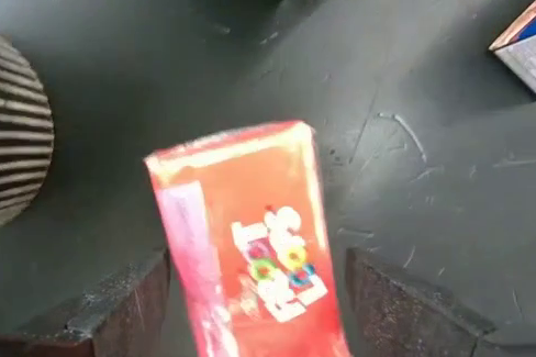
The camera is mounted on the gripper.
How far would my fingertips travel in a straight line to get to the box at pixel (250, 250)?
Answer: 4mm
